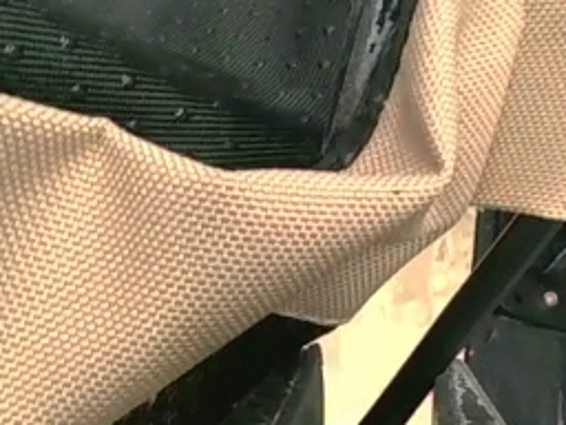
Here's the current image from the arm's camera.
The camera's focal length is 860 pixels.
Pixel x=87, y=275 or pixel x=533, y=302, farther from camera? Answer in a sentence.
As for pixel x=87, y=275 and pixel x=533, y=302, the farther away is pixel x=533, y=302.

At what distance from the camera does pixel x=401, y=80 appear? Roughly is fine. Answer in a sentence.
The depth of pixel x=401, y=80 is 10 centimeters.

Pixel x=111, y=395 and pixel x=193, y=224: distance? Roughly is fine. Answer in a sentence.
Measured in 3D, the distance from pixel x=111, y=395 to pixel x=193, y=224 is 2 centimeters.

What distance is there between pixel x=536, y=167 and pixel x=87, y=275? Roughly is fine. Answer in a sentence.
The 3D distance between pixel x=536, y=167 and pixel x=87, y=275 comes to 5 centimeters.

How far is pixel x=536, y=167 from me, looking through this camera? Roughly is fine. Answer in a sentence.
The range from the camera to pixel x=536, y=167 is 10 centimeters.

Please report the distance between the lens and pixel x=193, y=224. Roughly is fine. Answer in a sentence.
As far as I can tell, pixel x=193, y=224 is 9 centimeters from the camera.

